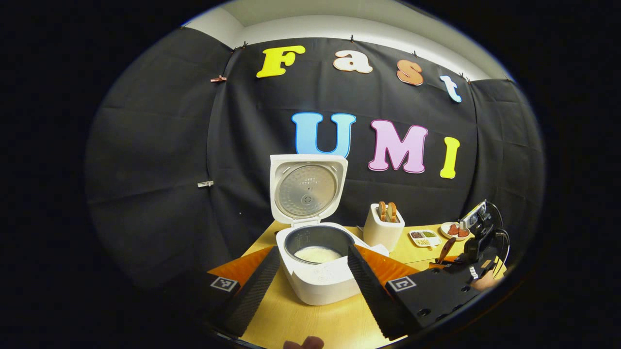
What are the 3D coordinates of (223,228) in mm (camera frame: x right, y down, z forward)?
(-560, 359, 809)

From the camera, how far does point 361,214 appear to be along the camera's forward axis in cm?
81.2

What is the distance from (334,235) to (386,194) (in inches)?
17.89

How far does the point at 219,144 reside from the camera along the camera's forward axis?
2.505 ft

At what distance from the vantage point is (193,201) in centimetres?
64.0

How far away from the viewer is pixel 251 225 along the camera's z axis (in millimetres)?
891

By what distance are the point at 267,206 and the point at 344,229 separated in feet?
1.752

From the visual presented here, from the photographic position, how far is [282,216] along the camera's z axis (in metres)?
0.454

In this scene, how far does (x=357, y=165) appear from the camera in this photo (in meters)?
0.761

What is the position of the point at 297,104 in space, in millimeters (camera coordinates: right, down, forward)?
(-77, -431, 716)

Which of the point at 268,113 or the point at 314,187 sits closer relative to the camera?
the point at 314,187

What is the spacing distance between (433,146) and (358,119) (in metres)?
0.467

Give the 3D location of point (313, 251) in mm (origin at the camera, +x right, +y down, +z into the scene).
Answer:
(2, 289, 479)

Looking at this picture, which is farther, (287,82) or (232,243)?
(232,243)

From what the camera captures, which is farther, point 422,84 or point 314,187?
point 422,84

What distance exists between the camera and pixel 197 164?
2.198 ft

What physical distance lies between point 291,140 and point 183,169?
596mm

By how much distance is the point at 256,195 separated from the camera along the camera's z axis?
0.848 m

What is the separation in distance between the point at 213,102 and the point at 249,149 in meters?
0.451

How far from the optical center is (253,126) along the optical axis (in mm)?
748

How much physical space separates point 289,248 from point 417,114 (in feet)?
3.115
